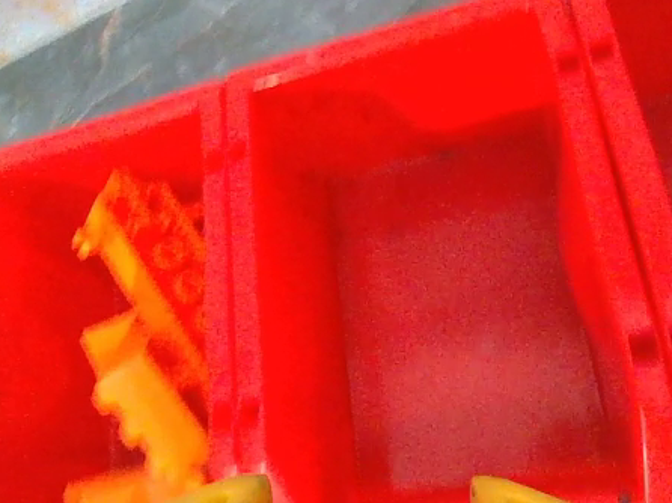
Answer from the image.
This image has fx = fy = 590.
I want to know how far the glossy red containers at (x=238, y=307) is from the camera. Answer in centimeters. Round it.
Depth: 19 cm.

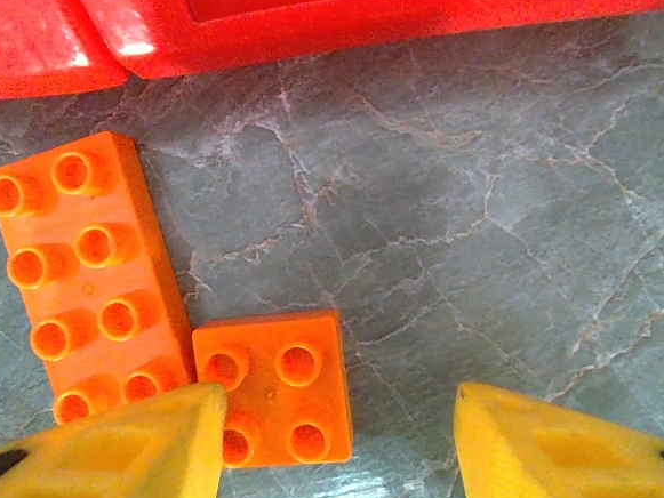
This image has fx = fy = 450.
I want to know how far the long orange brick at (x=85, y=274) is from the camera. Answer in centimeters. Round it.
Depth: 10 cm.

